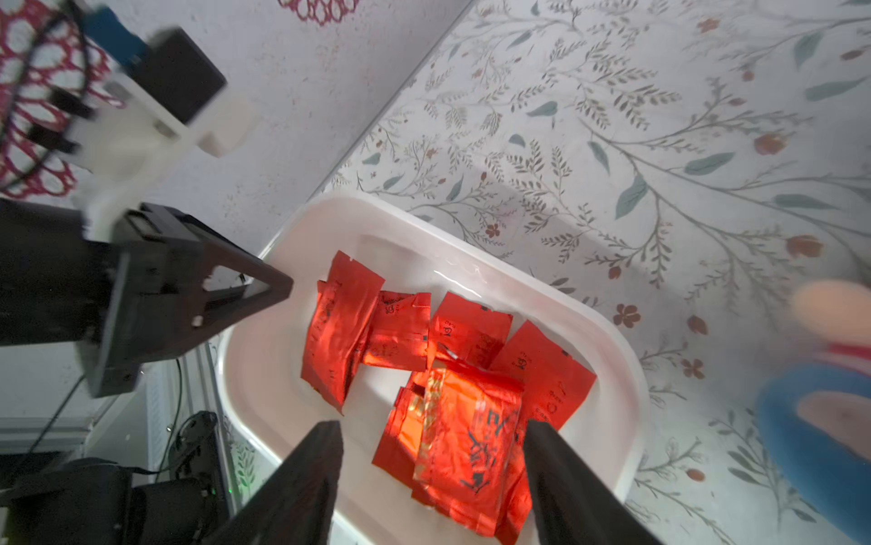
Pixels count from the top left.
**Is the topmost tea bag @ (452, 425) still farther away than 31 mm along the line the tool tip is pointing?**
yes

**How much do the fingers need to go left or right to get in line with the topmost tea bag @ (452, 425)? Give it in millimetres.**
12 mm to the right, approximately.

